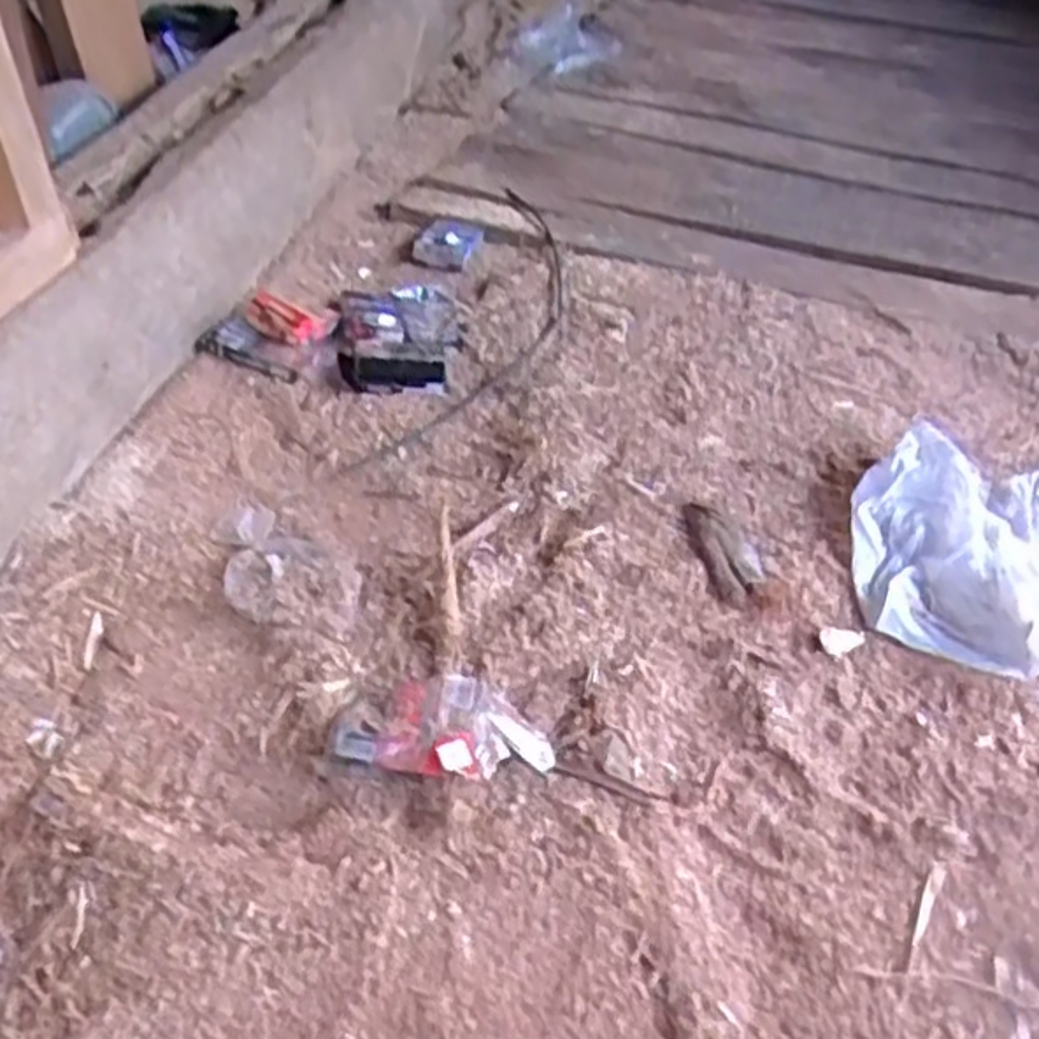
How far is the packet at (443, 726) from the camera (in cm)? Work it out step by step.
Edge pixels: (330, 741), (554, 751)
Real size ≈ 14.6 cm
Size in pixels = √((554 − 330)² + (751 − 741)²) = 224 px
Focal length ≈ 1110 px
Distance = focal length × real size ÷ size in pixels = 1110 × 14.6 ÷ 224 = 72.3 cm
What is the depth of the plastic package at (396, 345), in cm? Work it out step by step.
Edge pixels: (336, 339), (460, 339)
Real size ≈ 12.8 cm
Size in pixels = 460 − 336 = 124 px
Distance = focal length × real size ÷ size in pixels = 1110 × 12.8 ÷ 124 = 114.6 cm
